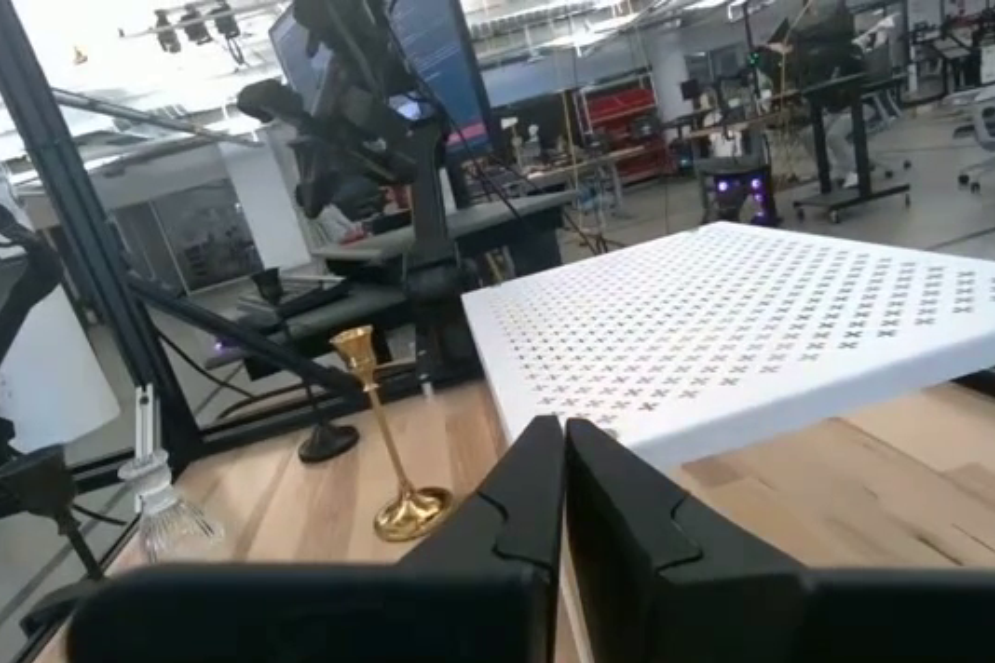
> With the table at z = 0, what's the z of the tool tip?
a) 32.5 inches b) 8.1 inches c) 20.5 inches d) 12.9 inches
b)
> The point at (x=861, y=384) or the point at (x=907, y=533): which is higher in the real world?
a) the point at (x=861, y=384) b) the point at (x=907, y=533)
a)
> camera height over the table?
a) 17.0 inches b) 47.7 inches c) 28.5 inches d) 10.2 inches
d)
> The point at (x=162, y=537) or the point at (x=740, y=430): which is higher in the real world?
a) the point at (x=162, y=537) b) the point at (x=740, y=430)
b)
